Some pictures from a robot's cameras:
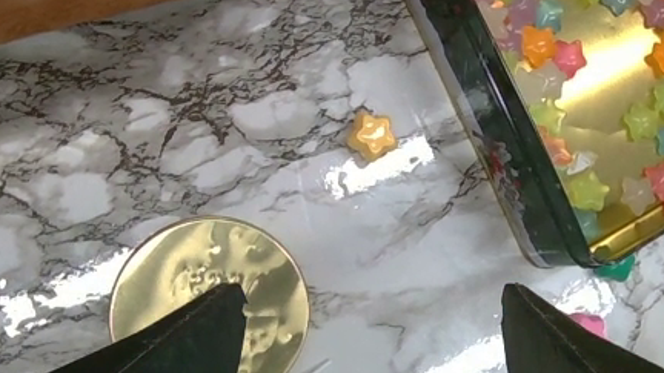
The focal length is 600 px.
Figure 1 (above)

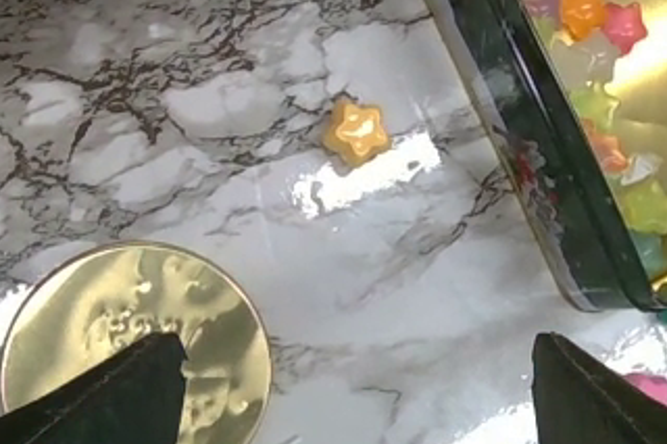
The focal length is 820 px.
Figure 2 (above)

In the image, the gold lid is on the left.
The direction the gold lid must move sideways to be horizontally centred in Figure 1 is right.
